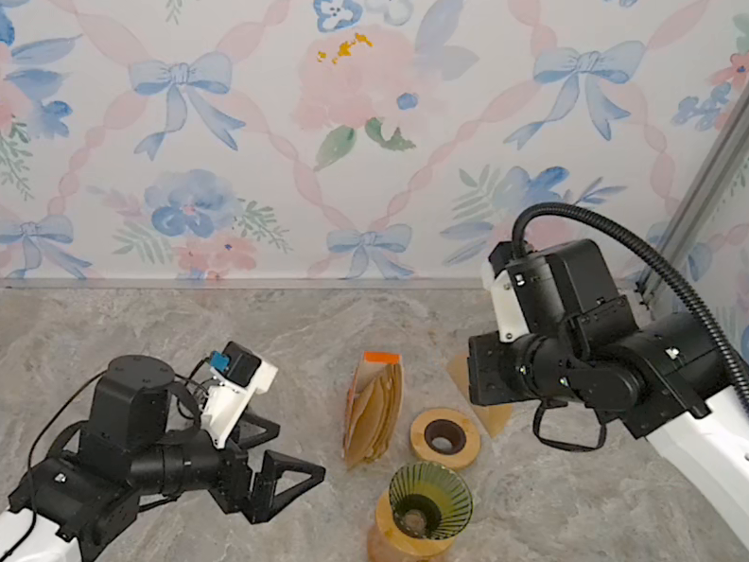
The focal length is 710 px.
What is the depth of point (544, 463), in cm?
102.3
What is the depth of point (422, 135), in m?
1.07
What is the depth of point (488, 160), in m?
1.11
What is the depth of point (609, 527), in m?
0.96
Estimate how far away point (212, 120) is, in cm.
104.8
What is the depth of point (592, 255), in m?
0.53
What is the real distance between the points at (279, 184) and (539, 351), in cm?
65.1
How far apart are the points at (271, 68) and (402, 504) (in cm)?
62.1
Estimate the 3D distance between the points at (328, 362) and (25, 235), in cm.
56.4
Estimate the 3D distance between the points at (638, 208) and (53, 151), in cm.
95.6
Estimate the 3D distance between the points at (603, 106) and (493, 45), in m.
0.20
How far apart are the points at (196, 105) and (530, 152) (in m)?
0.52
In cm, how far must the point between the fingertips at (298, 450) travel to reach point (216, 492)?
10.4
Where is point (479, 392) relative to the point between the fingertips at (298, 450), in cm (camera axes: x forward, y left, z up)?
-7.9, -16.2, 6.4
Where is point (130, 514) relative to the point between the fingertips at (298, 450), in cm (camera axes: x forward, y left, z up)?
-14.1, 14.4, -3.4
